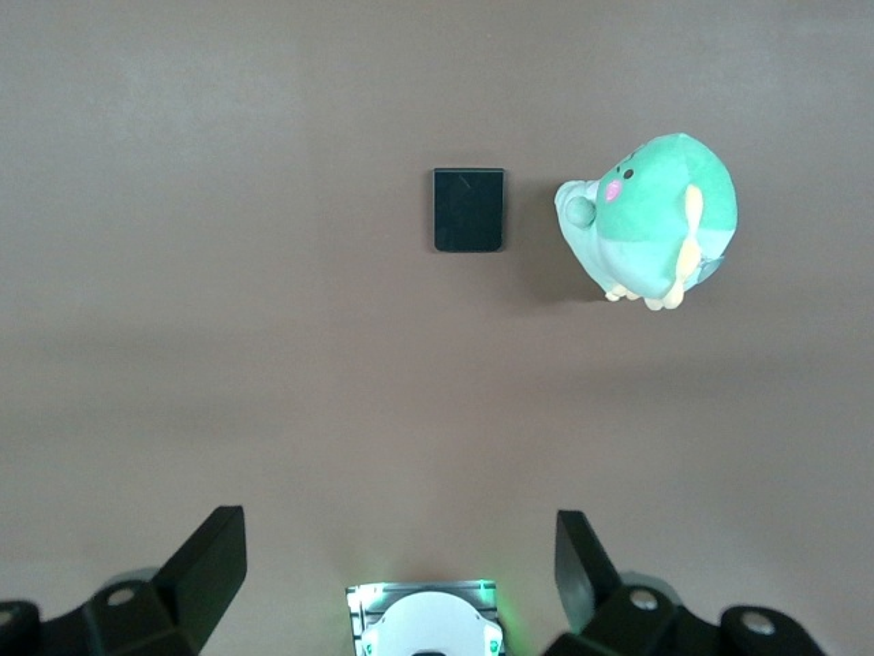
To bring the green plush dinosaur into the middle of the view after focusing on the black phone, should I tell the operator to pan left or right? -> right
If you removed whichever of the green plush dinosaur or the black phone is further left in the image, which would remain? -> the green plush dinosaur
